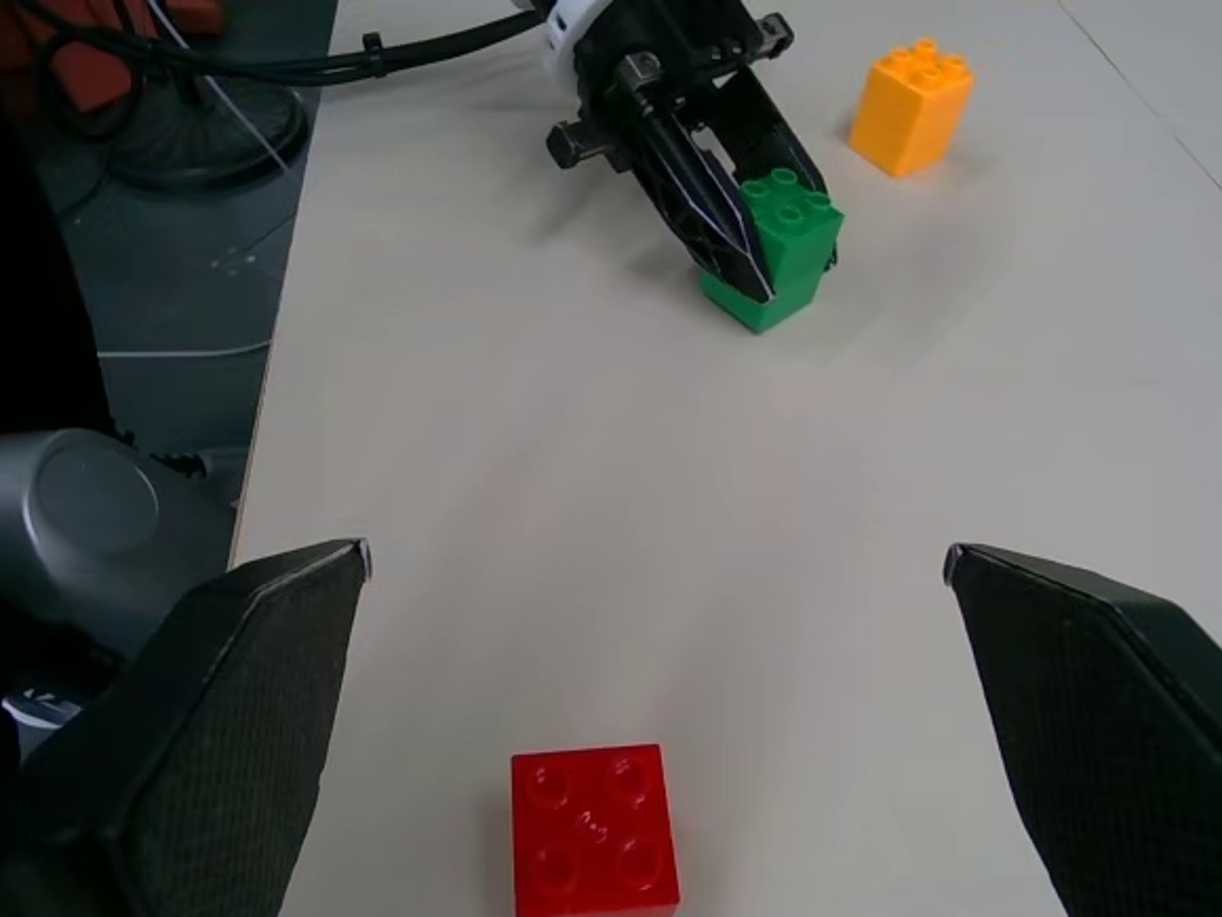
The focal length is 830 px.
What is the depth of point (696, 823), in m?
0.19
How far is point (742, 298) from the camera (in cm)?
27.5
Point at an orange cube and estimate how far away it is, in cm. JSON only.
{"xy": [909, 108], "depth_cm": 31.4}
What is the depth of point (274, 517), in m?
0.23
